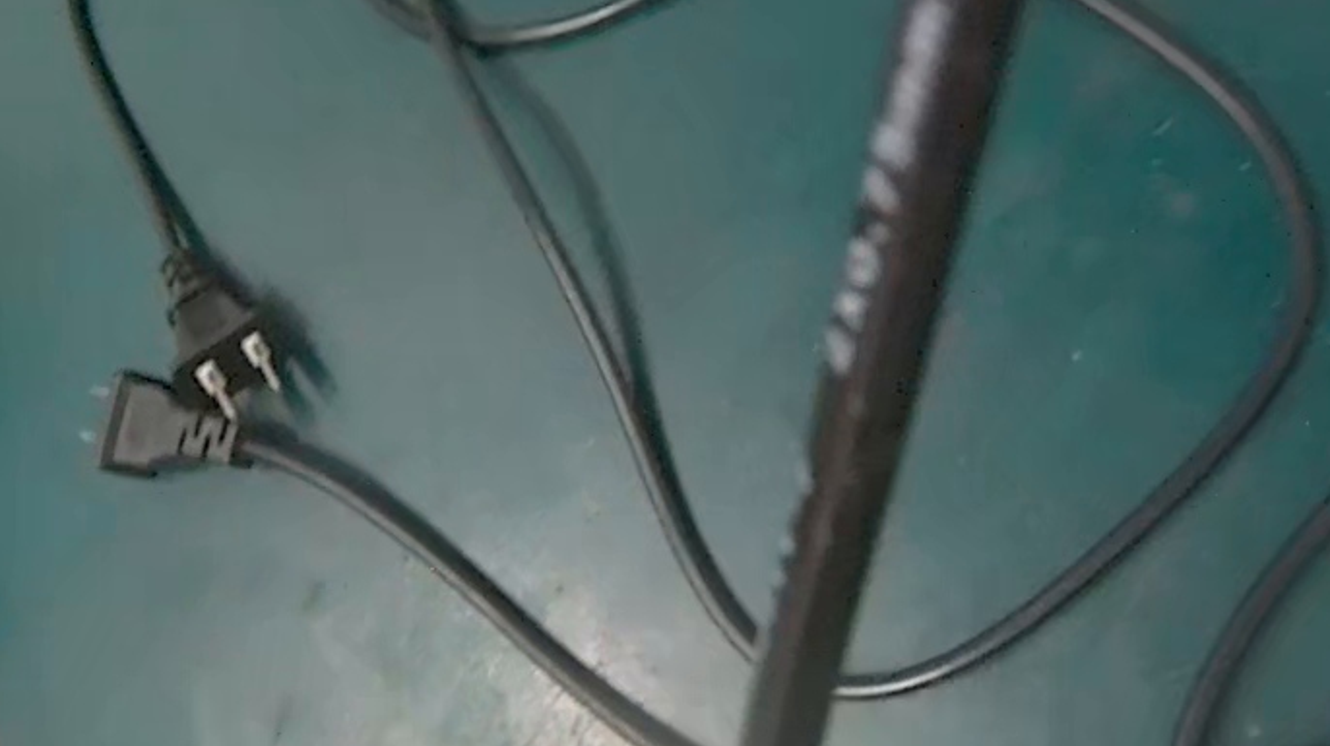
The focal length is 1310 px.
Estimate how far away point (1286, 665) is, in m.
0.242
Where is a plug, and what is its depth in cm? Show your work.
Pixel: (229, 369)
Endpoints: (186, 251), (240, 413)
Size in the image = √((240 - 186)² + (413 - 251)²) = 171 px
True size ≈ 4.8 cm
Distance = focal length × true size / size in the image = 1310 × 4.8 / 171 = 36.8 cm
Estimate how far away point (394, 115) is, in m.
0.363
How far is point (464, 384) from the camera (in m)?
0.330
